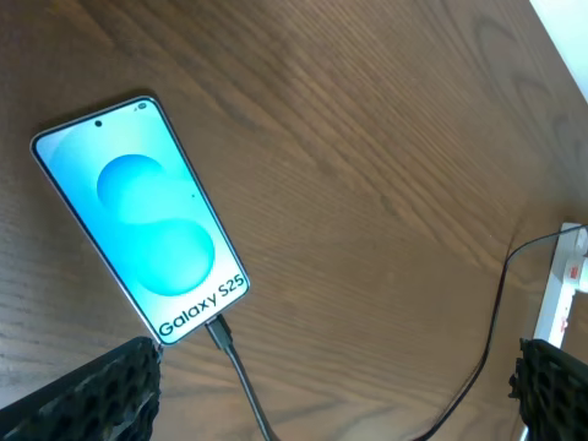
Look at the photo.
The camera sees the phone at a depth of 23.9 cm.
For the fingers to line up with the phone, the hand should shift 11.5 cm left.
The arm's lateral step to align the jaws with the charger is 8.2 cm left.
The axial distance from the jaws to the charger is 14.9 cm.
